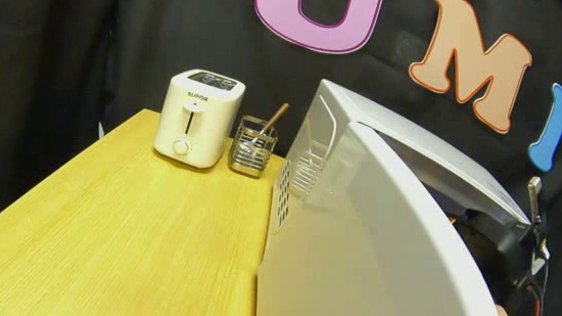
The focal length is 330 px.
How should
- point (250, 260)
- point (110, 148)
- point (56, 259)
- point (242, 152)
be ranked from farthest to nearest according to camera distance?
point (242, 152) → point (110, 148) → point (250, 260) → point (56, 259)

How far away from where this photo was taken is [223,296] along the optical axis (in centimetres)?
34.1

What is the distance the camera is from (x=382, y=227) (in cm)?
20.4

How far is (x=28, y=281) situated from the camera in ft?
0.723

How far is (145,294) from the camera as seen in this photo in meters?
0.289

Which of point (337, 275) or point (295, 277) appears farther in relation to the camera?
point (295, 277)

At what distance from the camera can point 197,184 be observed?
0.539 m

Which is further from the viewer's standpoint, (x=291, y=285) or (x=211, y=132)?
(x=211, y=132)

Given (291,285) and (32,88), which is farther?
(32,88)

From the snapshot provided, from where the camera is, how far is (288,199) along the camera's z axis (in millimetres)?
456

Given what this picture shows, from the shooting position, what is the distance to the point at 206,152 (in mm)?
571

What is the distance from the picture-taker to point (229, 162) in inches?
25.74

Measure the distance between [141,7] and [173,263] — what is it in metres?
0.683

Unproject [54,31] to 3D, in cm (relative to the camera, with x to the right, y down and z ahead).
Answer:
(-40.5, -31.2, 49.3)

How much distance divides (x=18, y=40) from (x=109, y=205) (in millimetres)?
344

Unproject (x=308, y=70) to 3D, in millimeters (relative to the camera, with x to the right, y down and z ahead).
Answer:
(80, -235, 771)

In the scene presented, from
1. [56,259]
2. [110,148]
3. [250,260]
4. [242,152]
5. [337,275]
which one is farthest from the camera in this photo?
[242,152]

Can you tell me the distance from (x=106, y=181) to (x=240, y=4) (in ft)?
1.907

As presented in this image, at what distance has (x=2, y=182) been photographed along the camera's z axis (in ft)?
1.347

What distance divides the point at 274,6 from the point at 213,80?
28.3 centimetres

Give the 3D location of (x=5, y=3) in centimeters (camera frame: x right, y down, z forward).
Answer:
(-36.0, -29.4, 31.1)

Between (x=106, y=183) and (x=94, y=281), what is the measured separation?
0.206 m

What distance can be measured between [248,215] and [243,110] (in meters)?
0.379
